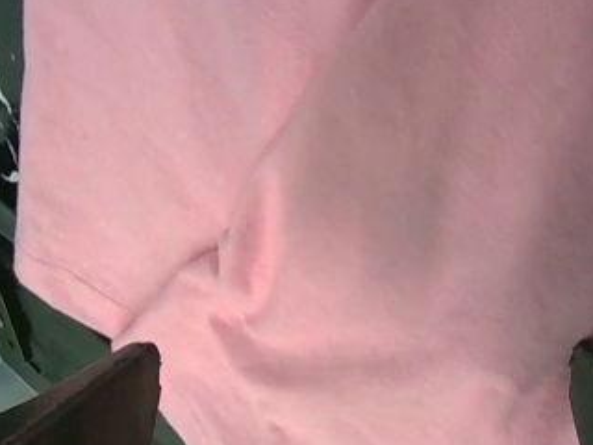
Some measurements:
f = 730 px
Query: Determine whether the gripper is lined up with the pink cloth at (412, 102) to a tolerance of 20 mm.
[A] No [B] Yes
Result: [A]
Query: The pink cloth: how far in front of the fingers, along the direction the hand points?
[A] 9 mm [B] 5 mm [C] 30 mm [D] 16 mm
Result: [C]
